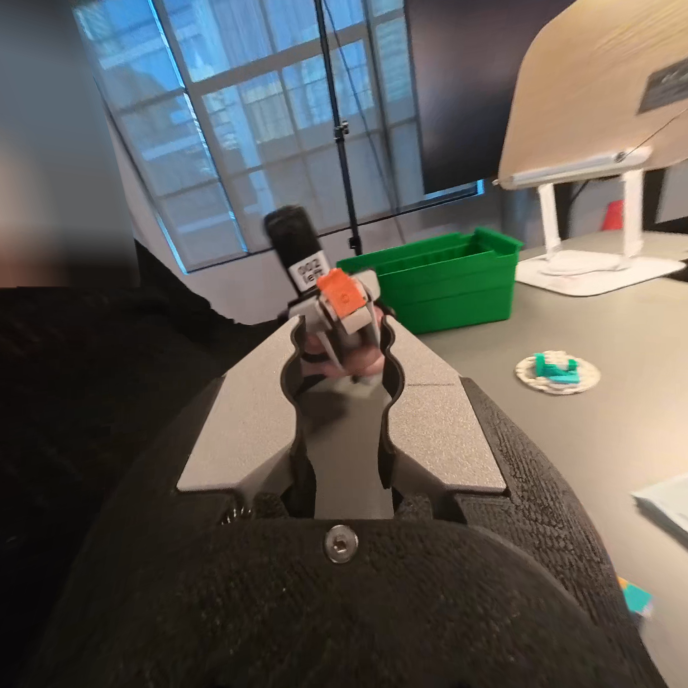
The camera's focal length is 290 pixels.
<question>what depth is the point at <536, 356> at
Use cm. Reply in plain English.</question>
<answer>Close to 28.9 cm.</answer>
<question>Say the depth of the point at <86, 517>. Use cm. Reply in plain English.</question>
<answer>It's 15.4 cm away.</answer>
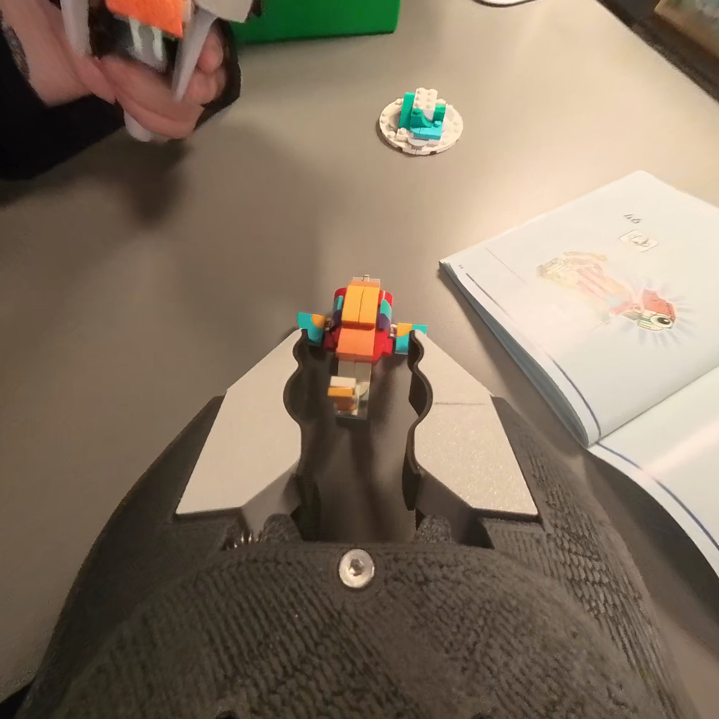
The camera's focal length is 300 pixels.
<question>what depth is the point at <206, 428> at
Use cm. Reply in plain English.</question>
<answer>Close to 8.2 cm.</answer>
<question>Say the depth of the point at <600, 114>. Use cm. Reply in plain English.</question>
<answer>It's 24.0 cm away.</answer>
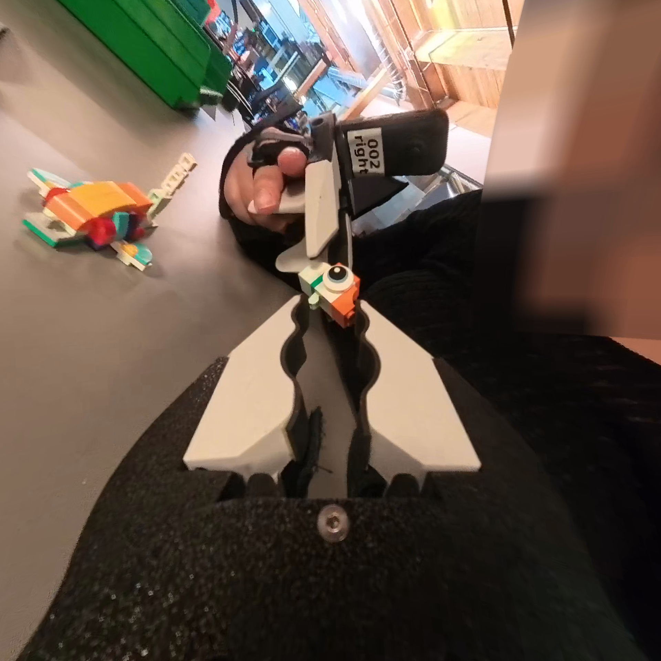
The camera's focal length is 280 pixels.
<question>what depth is the point at <480, 469> at
Use cm. Reply in plain English.</question>
<answer>Close to 6.2 cm.</answer>
<question>Say the depth of the point at <522, 448>. Use cm. Reply in plain English.</question>
<answer>It's 6.6 cm away.</answer>
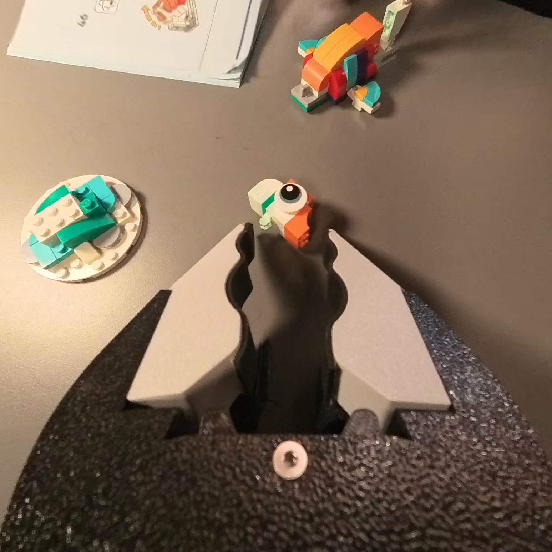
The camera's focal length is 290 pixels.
<question>what depth is the point at <320, 249> at
Use cm. Reply in plain English.</question>
<answer>Close to 15.3 cm.</answer>
<question>Say the depth of the point at <517, 289>. Use cm. Reply in plain English.</question>
<answer>It's 14.1 cm away.</answer>
